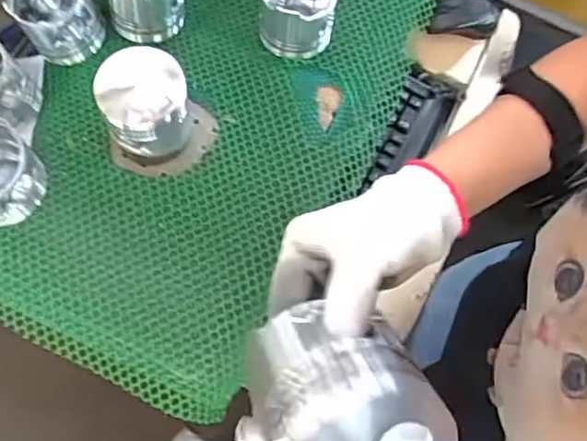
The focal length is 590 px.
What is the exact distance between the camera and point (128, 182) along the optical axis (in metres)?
0.638

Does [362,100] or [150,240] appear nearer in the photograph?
[150,240]

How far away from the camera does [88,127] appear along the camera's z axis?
2.149 ft

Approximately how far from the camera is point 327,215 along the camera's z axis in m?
0.368

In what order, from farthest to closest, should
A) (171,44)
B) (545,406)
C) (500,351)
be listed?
(171,44), (500,351), (545,406)

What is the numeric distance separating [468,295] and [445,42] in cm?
40.1

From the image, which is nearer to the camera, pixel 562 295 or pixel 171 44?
pixel 562 295

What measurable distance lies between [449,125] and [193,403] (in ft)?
1.535

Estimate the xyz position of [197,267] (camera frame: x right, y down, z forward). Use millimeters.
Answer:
(-102, 47, 625)

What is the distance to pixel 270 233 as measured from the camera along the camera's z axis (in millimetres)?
642

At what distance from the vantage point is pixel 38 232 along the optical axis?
620 mm

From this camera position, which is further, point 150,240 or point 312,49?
point 312,49

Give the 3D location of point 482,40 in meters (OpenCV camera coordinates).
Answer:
(0.258, -0.250, 0.818)

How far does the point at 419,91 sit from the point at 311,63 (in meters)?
0.164

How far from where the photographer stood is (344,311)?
32.9cm

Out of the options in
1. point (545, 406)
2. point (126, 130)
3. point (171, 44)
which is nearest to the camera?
point (545, 406)

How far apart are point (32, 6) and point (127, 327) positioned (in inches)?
15.44

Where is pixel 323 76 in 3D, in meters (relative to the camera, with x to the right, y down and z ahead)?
(0.036, -0.177, 0.711)

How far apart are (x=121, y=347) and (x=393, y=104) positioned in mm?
437

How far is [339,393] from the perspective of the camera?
11.86 inches

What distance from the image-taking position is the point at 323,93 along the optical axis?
27.64 inches

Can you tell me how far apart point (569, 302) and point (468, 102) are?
53.4cm

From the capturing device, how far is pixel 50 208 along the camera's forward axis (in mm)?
628
